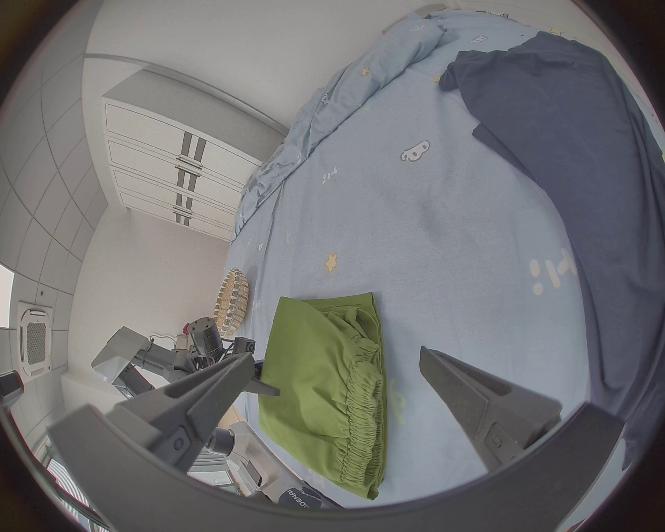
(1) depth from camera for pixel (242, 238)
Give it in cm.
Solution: 100.2 centimetres
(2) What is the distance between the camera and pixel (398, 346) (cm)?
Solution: 19.0 centimetres
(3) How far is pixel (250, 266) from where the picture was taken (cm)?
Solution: 70.5 centimetres
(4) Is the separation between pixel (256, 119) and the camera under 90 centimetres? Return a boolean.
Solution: false
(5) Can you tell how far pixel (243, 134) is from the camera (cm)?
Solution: 113.2 centimetres
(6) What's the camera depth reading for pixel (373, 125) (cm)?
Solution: 34.8 centimetres
